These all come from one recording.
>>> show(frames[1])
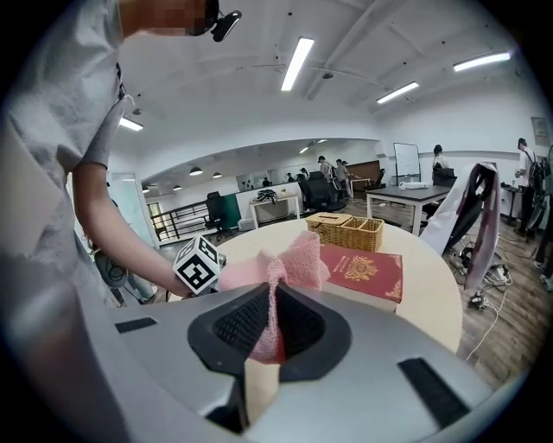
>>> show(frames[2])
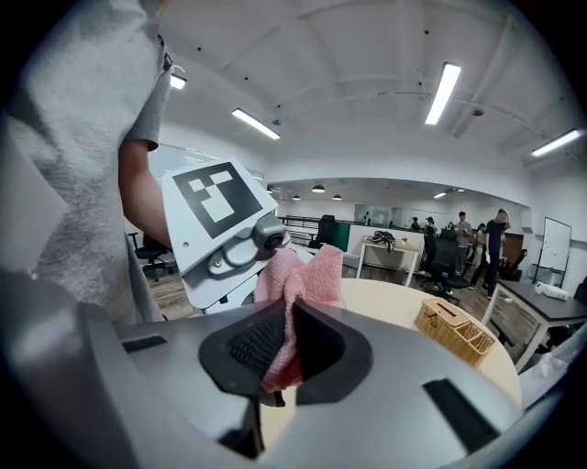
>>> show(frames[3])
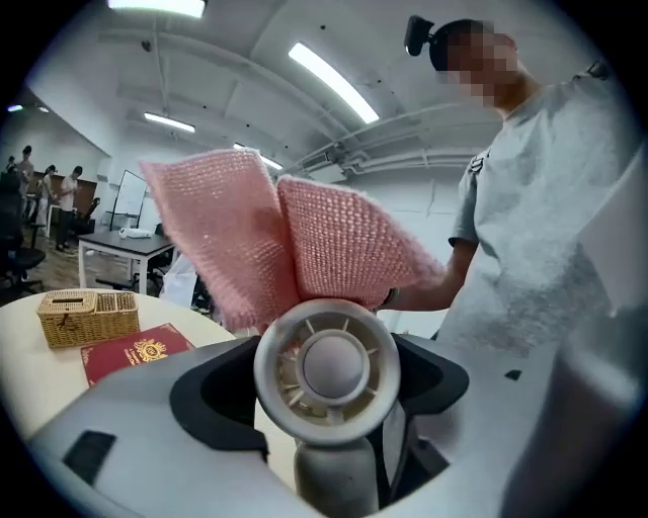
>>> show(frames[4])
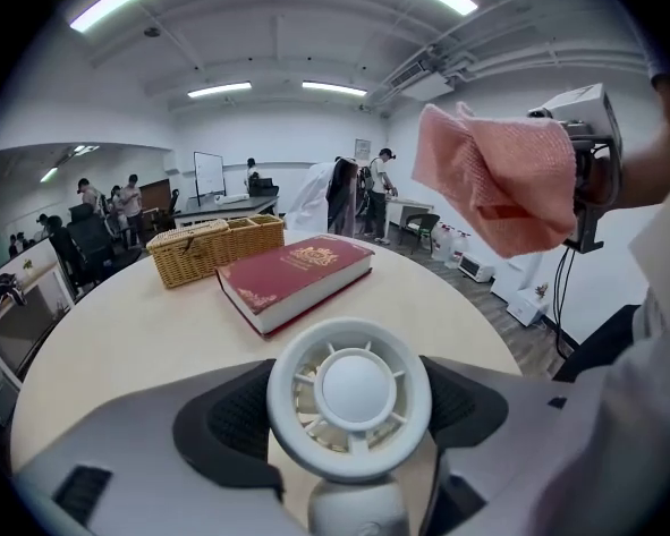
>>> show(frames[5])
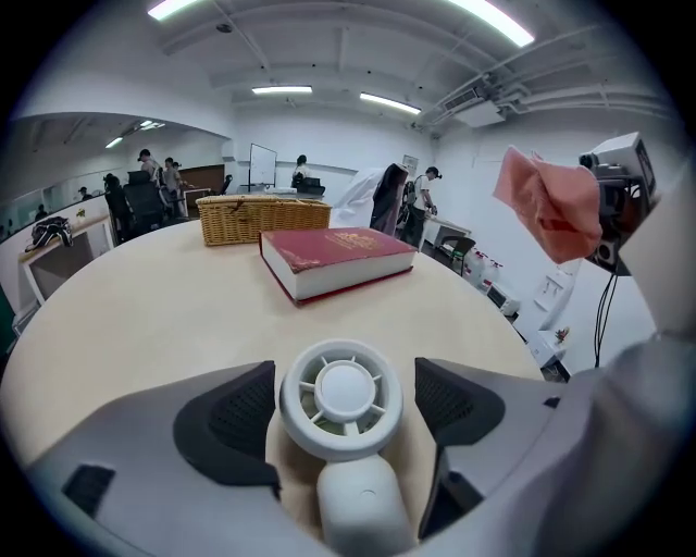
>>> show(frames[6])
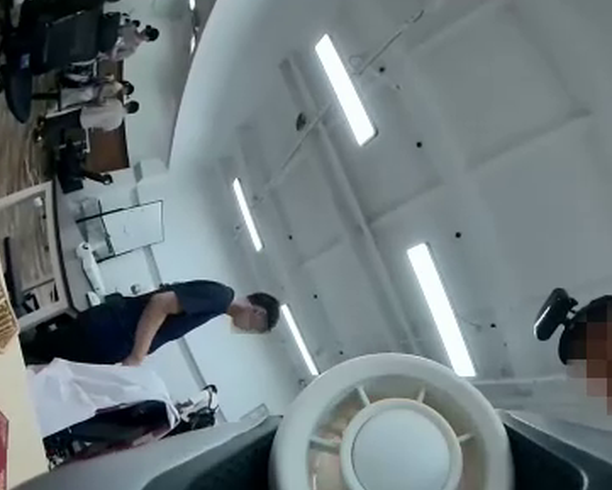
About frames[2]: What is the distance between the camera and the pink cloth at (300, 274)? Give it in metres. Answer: approximately 0.12 m
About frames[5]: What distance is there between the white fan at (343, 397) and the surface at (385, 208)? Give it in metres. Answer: approximately 0.75 m
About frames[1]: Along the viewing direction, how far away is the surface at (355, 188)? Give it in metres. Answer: approximately 5.18 m
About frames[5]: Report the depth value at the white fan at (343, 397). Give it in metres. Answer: approximately 0.08 m
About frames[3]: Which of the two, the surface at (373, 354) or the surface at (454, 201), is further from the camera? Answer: the surface at (454, 201)
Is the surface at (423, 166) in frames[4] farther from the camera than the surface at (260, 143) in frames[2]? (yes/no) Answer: no
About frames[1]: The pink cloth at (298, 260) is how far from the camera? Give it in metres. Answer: approximately 0.12 m
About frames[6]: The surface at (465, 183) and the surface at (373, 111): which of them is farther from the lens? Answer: the surface at (373, 111)
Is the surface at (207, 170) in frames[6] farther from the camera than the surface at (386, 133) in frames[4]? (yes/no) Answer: yes
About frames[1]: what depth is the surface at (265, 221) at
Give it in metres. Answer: approximately 3.63 m
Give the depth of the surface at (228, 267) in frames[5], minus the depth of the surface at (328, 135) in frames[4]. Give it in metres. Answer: -3.58 m
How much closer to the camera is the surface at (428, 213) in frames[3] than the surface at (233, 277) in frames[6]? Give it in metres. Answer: 3.07 m
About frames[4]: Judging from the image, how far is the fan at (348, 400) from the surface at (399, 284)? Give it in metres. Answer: approximately 0.30 m
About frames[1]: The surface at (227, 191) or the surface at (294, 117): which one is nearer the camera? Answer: the surface at (294, 117)
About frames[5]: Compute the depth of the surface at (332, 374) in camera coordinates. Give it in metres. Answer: approximately 0.09 m
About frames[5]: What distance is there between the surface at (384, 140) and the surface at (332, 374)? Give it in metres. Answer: approximately 5.21 m
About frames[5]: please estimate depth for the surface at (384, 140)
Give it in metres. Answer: approximately 3.51 m
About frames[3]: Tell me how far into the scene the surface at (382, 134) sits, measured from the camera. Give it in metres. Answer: approximately 2.16 m
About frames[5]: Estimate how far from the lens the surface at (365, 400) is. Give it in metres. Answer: approximately 0.08 m
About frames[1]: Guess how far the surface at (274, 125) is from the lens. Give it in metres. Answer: approximately 3.06 m
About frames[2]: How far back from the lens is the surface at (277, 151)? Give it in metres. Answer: approximately 4.15 m
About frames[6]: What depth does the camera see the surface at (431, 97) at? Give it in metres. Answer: approximately 2.42 m
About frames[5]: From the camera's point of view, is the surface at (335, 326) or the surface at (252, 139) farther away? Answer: the surface at (252, 139)
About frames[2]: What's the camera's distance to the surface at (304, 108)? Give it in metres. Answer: approximately 2.61 m
